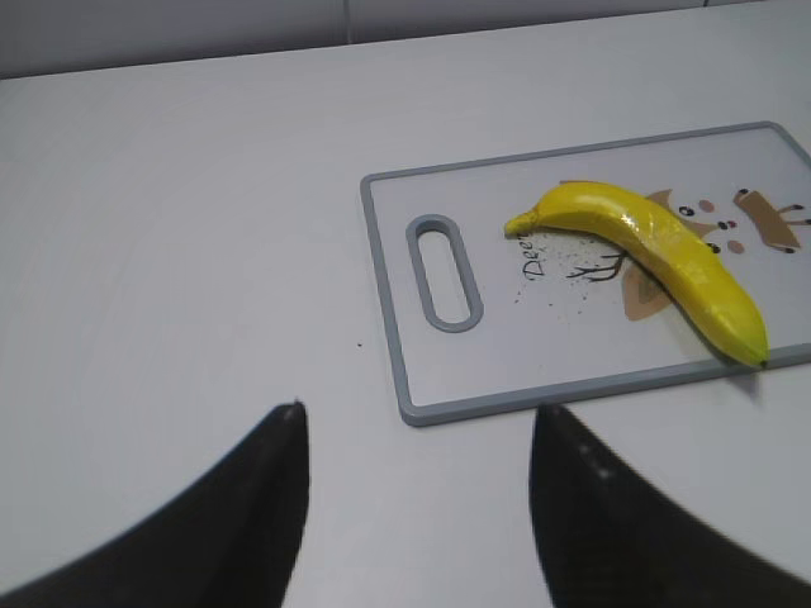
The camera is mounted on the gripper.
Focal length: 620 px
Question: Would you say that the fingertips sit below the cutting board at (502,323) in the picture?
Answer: Yes.

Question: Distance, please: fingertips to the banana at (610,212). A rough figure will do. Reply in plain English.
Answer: About 35 cm.

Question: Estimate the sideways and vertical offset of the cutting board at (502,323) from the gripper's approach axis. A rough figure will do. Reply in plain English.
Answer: To line the gripper up with the cutting board at (502,323) in its own frame, it should move 6 cm to the right and 10 cm down.

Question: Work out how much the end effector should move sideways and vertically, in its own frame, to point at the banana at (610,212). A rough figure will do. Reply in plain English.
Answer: To line the gripper up with the banana at (610,212) in its own frame, it should move 14 cm to the right and 3 cm down.

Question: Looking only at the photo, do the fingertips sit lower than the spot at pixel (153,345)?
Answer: Yes.

